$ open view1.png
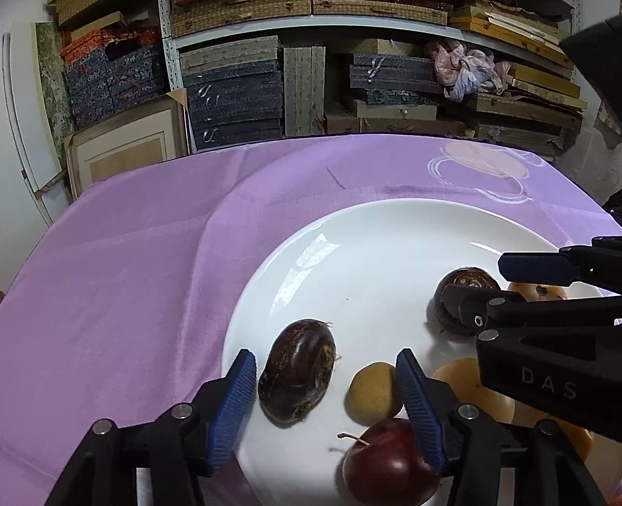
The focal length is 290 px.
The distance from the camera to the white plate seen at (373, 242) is 21.2 cm.
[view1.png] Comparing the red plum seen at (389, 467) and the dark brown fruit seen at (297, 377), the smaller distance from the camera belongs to the red plum.
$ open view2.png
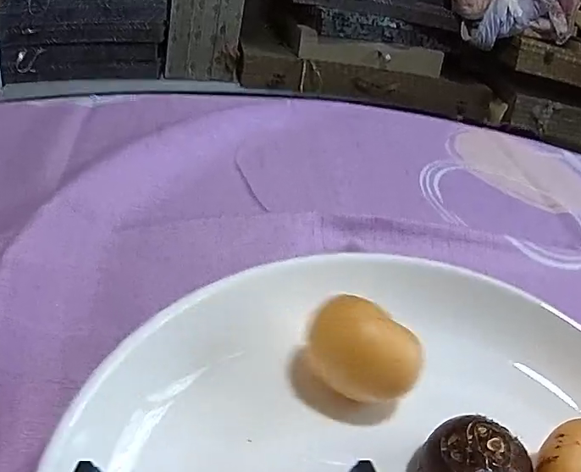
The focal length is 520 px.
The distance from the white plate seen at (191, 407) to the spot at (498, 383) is 13.7 cm.
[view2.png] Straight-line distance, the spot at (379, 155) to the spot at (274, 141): 8.5 cm.
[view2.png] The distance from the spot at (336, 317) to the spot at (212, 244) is 11.2 cm.
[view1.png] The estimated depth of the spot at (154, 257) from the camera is 25.1 cm.
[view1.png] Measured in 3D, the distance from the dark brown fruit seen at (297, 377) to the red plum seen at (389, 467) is 5.2 cm.
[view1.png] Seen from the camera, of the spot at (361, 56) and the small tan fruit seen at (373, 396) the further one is the spot at (361, 56).
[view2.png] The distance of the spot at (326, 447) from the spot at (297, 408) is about 1.8 cm.
